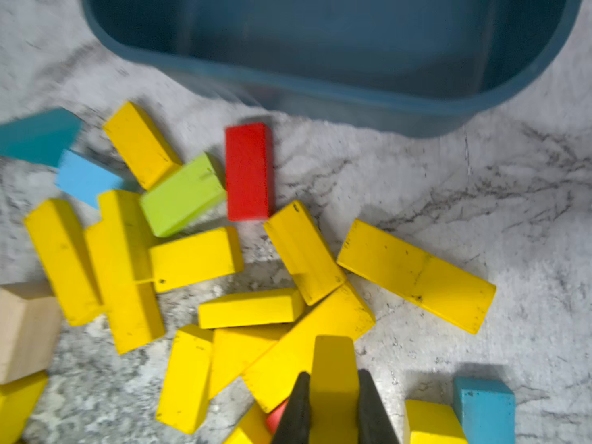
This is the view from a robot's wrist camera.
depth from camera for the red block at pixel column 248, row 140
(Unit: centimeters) 18.3 centimeters.
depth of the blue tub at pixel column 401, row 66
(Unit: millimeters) 182 millimeters.
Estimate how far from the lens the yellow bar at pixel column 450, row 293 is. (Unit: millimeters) 161 millimeters.
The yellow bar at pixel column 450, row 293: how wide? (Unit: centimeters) 2.9 centimeters.
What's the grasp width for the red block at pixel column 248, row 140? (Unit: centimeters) 3.2 centimeters.
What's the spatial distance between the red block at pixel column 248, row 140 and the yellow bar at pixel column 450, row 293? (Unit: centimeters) 15.8 centimeters.
